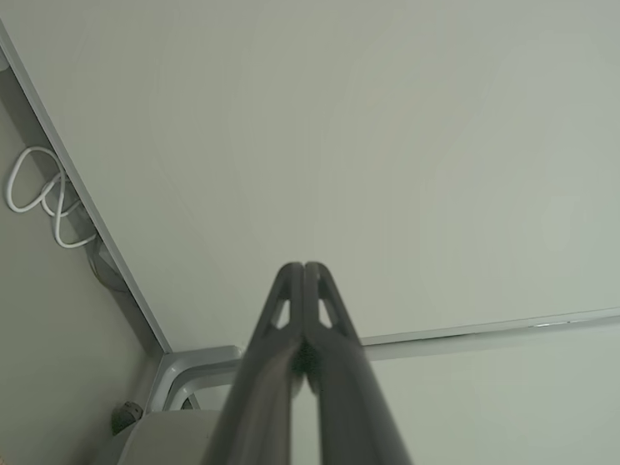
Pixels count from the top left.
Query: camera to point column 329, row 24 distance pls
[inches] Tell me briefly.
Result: Looks like 23.3 inches.
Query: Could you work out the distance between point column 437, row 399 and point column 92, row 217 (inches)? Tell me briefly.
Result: roughly 34.6 inches
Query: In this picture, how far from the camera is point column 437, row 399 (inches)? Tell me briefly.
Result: Close to 39.1 inches.
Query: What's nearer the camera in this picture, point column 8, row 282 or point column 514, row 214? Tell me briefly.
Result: Point column 8, row 282 is closer.
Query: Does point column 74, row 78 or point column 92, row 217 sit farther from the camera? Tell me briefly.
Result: Point column 92, row 217 is farther.
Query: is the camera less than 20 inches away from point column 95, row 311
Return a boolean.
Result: false
